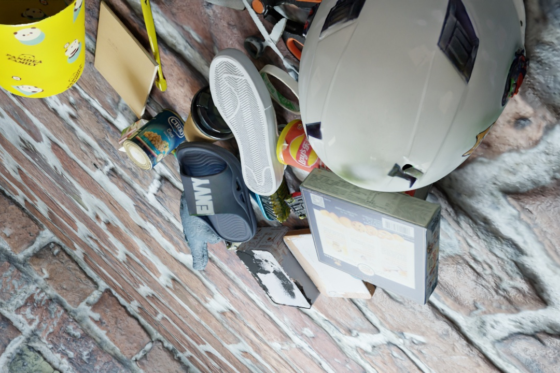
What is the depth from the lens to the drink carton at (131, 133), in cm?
104.8
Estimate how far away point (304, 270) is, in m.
0.936
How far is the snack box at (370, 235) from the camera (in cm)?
66.8
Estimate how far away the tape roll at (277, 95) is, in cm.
67.8
